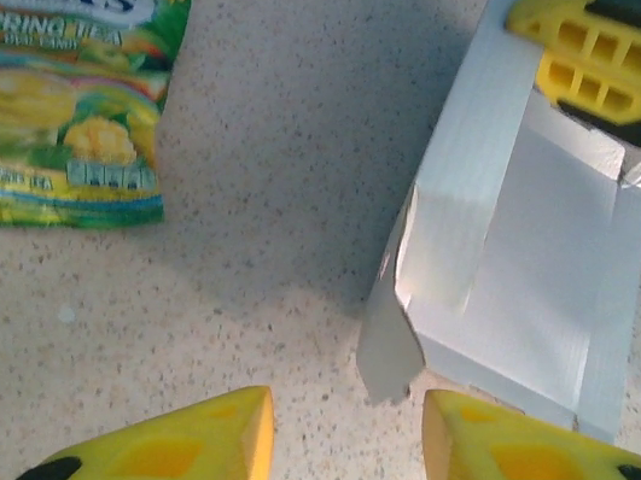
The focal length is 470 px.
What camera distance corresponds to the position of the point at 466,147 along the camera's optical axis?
151 millimetres

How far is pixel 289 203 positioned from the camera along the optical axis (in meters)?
0.286

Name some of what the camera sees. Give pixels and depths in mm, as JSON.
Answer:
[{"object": "box", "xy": [535, 279], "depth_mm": 315}, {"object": "green tea packet", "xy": [57, 98], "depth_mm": 231}]

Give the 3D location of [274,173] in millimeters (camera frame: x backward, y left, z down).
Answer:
(-290, 28, -41)

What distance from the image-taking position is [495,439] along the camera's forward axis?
6.8cm

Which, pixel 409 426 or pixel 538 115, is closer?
pixel 409 426

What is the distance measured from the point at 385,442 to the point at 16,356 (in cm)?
19.0

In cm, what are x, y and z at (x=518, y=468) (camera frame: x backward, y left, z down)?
(-6.9, -3.0, 3.5)

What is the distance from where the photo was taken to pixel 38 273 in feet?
0.787

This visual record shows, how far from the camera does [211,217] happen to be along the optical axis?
0.890ft

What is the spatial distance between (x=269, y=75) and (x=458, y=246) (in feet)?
0.707

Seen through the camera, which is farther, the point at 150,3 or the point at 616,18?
the point at 150,3

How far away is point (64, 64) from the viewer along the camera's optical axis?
23.9cm

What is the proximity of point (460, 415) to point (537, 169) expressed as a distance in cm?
31.6

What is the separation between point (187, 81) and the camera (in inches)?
11.61

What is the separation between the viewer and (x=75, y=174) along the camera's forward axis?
22.9cm

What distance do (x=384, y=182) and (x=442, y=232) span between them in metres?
0.167

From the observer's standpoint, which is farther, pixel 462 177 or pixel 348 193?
pixel 348 193
